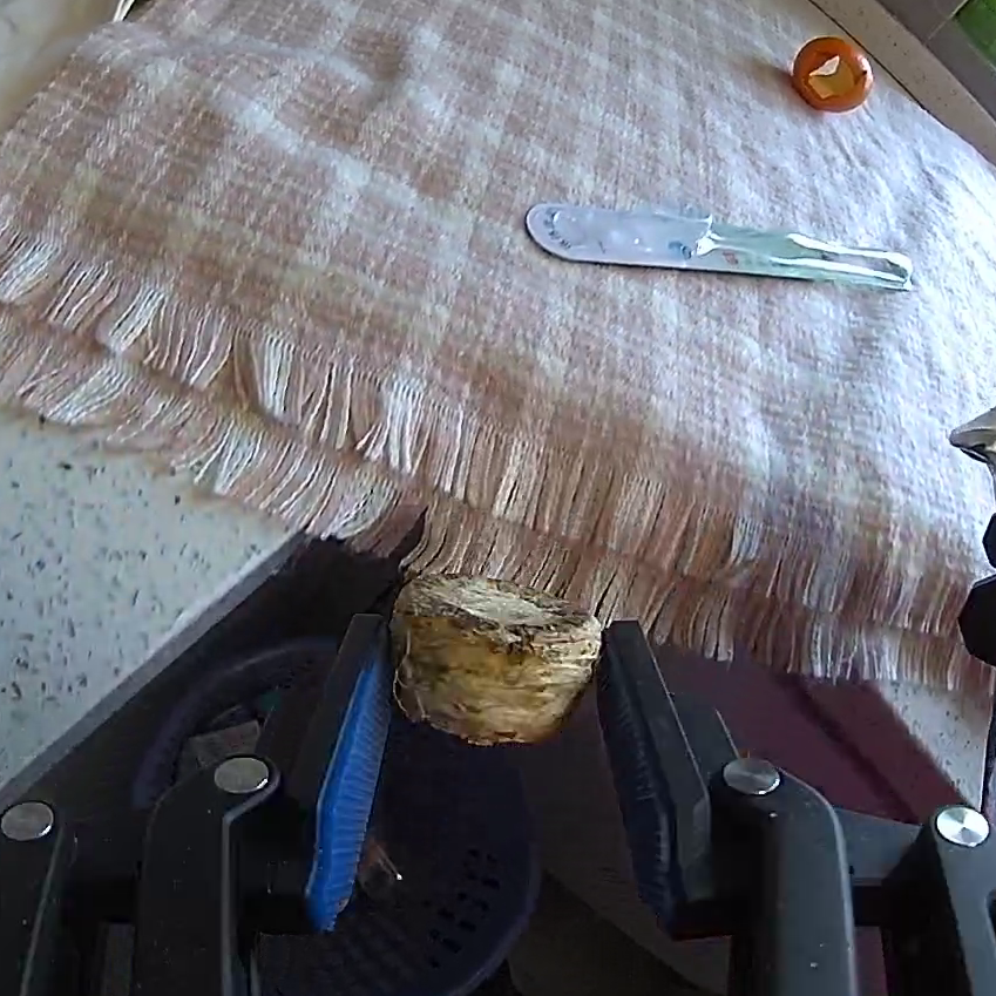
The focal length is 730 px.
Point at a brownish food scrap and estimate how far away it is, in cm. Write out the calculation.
Pixel: (494, 673)
Edge pixels: (395, 647), (590, 680)
Span in pixels = sqrt((590 - 395)^2 + (680 - 647)^2) = 198 px
Physical span: about 3.0 cm
Distance = focal length * physical span / span in pixels = 730 * 3.0 / 198 = 11.1 cm
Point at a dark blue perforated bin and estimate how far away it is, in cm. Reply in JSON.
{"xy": [412, 937], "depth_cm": 42.7}
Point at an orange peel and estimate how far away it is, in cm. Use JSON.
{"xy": [831, 72], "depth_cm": 37.4}
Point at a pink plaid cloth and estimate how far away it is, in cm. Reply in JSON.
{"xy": [371, 104], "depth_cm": 23.1}
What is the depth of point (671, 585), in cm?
22.3
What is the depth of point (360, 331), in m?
0.197
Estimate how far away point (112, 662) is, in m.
0.147
